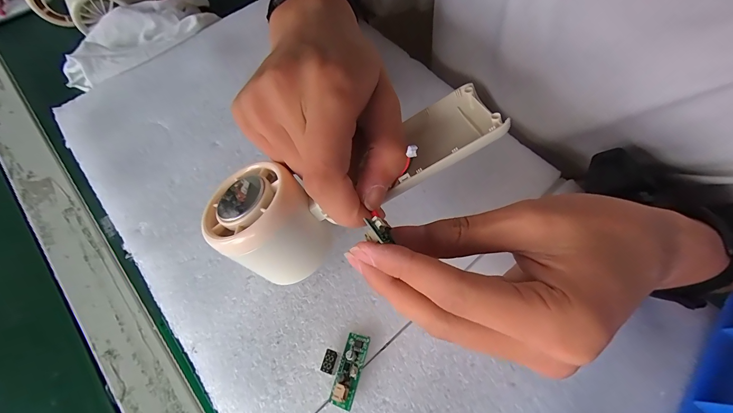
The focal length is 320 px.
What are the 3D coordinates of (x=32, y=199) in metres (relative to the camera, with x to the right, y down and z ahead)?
(-0.283, -0.006, 0.271)

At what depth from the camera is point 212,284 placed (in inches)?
8.26

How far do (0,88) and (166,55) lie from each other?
182 mm

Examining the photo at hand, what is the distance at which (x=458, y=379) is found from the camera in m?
0.187

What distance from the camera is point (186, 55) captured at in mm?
306

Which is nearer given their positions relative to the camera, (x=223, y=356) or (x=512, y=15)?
(x=223, y=356)

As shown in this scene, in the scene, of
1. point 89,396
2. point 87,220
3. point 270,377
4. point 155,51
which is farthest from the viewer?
point 155,51

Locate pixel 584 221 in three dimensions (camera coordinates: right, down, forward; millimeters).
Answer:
(93, 7, 137)

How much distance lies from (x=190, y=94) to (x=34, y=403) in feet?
0.819

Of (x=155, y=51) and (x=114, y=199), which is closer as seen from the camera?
(x=114, y=199)

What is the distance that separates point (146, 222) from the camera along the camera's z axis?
230 mm

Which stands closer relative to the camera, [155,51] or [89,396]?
[89,396]

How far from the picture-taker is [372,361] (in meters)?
0.189

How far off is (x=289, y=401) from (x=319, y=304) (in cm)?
5.4

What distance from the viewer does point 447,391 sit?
18.5cm

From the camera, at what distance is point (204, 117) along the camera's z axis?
26.8cm

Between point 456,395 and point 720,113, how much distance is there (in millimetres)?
210

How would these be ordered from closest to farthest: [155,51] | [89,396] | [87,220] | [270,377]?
[270,377], [89,396], [87,220], [155,51]

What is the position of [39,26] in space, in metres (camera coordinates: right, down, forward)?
(-0.377, -0.208, 0.368)

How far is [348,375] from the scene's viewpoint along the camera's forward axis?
0.595ft

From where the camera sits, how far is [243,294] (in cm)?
20.7

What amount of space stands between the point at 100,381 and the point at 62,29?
1.255 feet

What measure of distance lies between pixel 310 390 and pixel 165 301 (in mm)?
109
